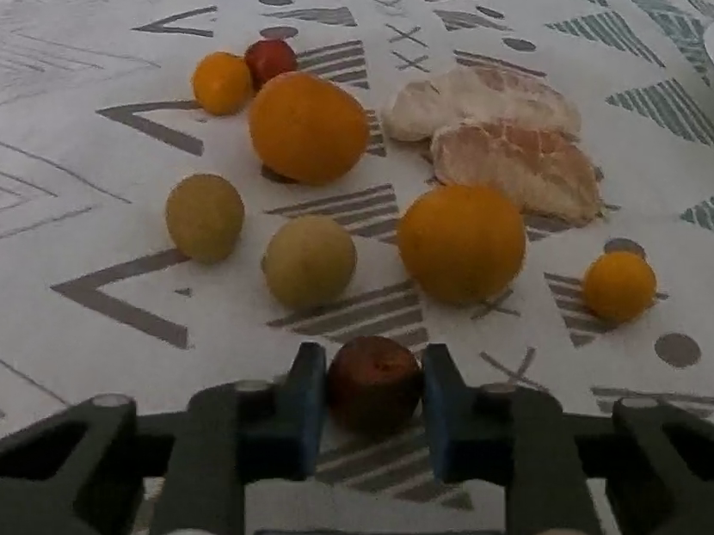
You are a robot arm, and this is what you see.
### Could a parallel gripper set to 3.9 cm close around the small brownish-green kiwi seen at (204, 210)?
yes

### Which is the more faraway one, the brown fruit seen at (376, 377) or the small brownish-green kiwi seen at (204, 210)?
the small brownish-green kiwi

